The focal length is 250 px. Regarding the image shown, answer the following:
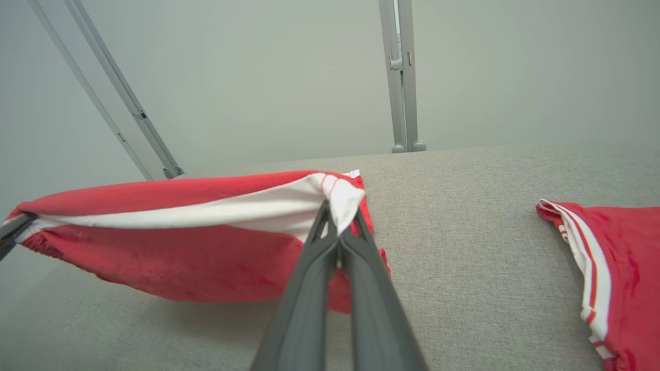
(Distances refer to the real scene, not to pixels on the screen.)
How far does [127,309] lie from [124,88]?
3.239ft

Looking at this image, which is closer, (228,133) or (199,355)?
(199,355)

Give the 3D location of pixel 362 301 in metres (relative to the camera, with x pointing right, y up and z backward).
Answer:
(0.008, -0.029, -0.063)

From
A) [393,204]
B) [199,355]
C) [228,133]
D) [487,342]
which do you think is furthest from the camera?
[228,133]

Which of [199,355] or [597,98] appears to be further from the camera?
[597,98]

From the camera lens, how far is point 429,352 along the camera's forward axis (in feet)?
0.693

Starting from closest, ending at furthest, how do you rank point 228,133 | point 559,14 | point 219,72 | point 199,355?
1. point 199,355
2. point 559,14
3. point 219,72
4. point 228,133

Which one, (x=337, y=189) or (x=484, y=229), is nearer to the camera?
(x=337, y=189)

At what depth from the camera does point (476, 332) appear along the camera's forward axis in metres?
0.213

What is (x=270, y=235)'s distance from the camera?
0.146 meters

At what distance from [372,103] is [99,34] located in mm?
1013

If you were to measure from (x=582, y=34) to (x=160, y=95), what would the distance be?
1307 millimetres

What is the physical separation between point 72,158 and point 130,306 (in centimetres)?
77.2

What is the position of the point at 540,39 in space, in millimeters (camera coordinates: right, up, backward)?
(499, 348, -582)

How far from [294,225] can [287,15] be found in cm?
75.8

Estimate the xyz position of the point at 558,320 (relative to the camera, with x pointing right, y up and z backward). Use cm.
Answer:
(19.1, -11.4, -20.4)

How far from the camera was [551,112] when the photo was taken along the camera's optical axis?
0.658 m

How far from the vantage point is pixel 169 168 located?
1.158 metres

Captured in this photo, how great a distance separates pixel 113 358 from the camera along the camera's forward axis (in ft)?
0.926

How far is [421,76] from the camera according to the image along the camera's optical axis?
70.3cm

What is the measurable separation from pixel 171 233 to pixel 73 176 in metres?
0.955

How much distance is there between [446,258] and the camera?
274mm

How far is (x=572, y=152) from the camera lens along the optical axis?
0.390m
